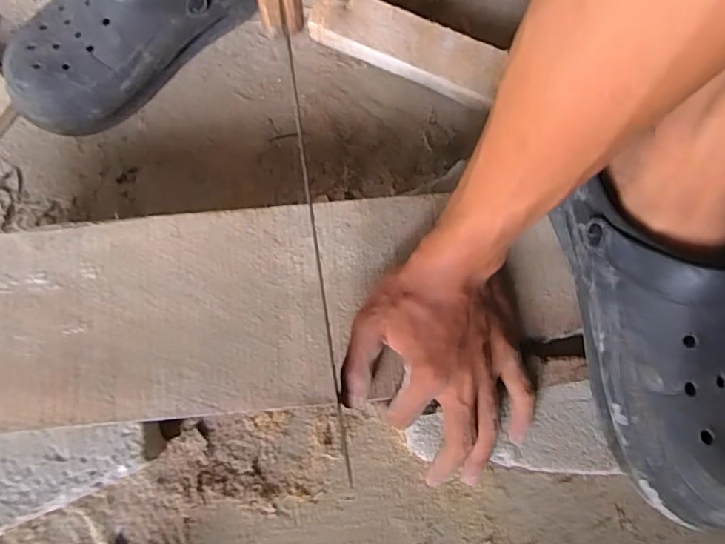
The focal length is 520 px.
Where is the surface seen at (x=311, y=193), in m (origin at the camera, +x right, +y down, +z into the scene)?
(-0.048, -0.074, 0.484)

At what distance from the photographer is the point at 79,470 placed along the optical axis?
35.8 centimetres

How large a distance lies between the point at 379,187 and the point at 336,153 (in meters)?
0.054

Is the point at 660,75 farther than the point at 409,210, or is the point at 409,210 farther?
the point at 409,210

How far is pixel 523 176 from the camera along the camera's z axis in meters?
0.248

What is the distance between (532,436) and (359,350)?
14.4 cm

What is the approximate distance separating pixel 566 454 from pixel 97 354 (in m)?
0.337

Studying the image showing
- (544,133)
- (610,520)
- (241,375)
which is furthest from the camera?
(610,520)

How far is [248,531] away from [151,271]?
0.218 metres

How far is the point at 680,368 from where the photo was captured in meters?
0.302

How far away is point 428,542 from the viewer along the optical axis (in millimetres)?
423

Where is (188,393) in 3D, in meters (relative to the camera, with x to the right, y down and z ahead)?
(-0.120, 0.083, 0.359)

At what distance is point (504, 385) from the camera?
0.359 meters

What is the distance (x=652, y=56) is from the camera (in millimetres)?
178

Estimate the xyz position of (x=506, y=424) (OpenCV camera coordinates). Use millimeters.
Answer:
(100, 105, 368)

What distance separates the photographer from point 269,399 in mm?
360

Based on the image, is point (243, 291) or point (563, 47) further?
point (243, 291)

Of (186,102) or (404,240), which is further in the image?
(186,102)

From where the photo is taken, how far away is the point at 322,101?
51.0 cm

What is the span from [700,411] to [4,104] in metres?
0.599

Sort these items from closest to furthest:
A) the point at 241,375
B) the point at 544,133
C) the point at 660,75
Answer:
the point at 660,75 < the point at 544,133 < the point at 241,375

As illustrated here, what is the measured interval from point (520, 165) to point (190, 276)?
24.2 centimetres

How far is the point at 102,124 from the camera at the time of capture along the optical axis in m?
0.480
